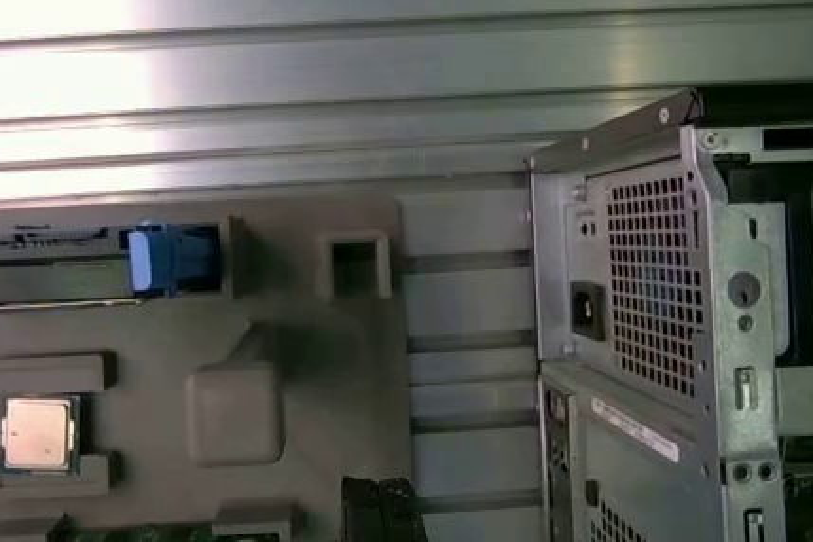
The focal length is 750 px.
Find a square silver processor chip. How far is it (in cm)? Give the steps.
Position in the image: (40, 425)
Edges: (2, 434), (74, 434)
Span in the image = 74 - 2 = 72 px
Physical span ≈ 3.3 cm
Depth = focal length · physical span / span in the image = 750 · 3.3 / 72 = 34.4 cm
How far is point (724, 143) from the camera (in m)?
0.209
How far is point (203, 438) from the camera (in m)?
0.225
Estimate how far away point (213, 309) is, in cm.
36.4
